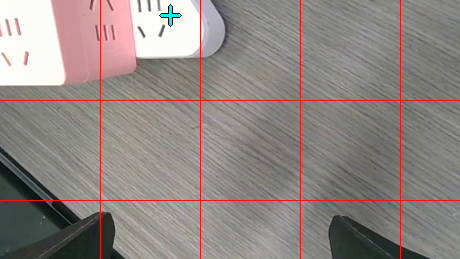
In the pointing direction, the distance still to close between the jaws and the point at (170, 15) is 12 cm.
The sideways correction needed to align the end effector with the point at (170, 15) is 3 cm to the left.
